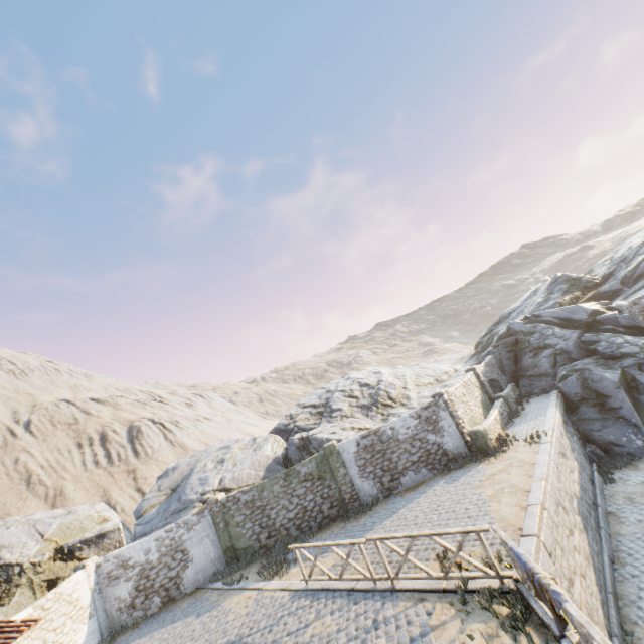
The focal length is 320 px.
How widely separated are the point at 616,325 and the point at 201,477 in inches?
1004

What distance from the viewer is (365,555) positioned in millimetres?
8977

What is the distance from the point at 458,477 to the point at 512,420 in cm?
564

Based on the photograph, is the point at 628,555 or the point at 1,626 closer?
the point at 1,626

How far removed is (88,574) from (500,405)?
2181 centimetres

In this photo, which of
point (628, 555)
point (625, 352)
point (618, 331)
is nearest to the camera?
point (628, 555)

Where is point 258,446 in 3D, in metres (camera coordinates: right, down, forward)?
(-4.08, 7.93, 20.55)

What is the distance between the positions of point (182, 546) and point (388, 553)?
10.6 m

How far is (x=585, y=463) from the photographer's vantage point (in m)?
14.7

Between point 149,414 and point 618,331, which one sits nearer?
point 618,331

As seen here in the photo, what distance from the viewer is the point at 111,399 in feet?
176

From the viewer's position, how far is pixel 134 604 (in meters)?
14.4

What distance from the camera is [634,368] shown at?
16297mm

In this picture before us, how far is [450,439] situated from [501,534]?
9053 millimetres

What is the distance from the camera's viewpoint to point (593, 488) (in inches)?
533

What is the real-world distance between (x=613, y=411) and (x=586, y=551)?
9919 millimetres

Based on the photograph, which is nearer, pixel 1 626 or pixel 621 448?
pixel 1 626

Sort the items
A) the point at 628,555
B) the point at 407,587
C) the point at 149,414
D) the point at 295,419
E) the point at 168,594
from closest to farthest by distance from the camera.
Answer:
1. the point at 407,587
2. the point at 628,555
3. the point at 168,594
4. the point at 295,419
5. the point at 149,414

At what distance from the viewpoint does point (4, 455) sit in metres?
37.9

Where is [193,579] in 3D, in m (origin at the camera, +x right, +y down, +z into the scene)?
(-5.94, 11.90, 14.90)

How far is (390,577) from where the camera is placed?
8484mm

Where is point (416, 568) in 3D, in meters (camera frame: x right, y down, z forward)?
(2.58, 6.74, 8.82)

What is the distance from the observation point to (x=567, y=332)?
63.8ft
